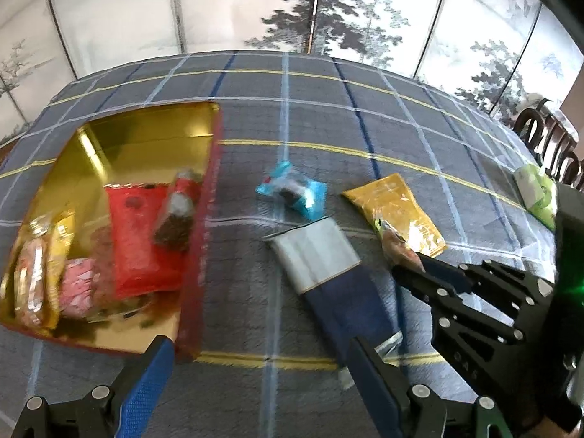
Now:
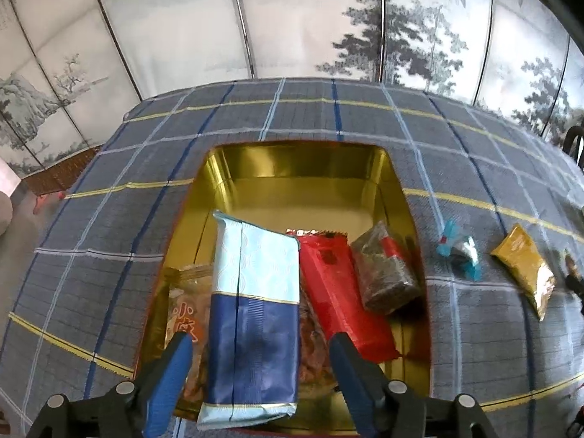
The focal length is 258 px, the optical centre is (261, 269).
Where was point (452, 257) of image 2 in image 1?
[281, 198]
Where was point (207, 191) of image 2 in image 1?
[79, 162]
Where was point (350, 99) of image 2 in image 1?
[242, 67]
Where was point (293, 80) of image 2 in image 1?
[198, 54]
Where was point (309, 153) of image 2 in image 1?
[155, 117]
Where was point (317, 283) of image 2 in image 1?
[116, 224]
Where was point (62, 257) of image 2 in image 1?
out of view
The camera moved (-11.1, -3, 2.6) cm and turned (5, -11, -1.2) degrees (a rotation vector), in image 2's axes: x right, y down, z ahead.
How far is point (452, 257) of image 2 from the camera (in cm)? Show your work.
Same point in image 1: (281, 198)
Lens distortion: too large to triangulate
Depth by eye ≈ 18.1 cm
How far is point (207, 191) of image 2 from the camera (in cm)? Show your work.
Same point in image 1: (79, 162)
Lens distortion: too large to triangulate
Depth by eye ≈ 23.6 cm
